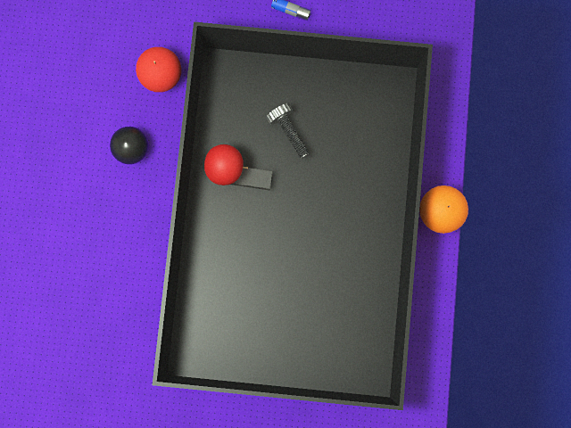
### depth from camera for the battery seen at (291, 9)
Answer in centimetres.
Approximately 145 cm.

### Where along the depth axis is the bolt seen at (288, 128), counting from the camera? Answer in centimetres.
Approximately 141 cm.

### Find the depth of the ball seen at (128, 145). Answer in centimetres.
Approximately 138 cm.

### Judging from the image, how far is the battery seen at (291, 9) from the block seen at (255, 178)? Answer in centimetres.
Approximately 32 cm.

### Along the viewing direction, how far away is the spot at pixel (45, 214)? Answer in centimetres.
Approximately 143 cm.

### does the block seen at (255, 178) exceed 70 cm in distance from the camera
Yep.

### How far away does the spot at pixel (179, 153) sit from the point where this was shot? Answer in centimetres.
Approximately 132 cm.

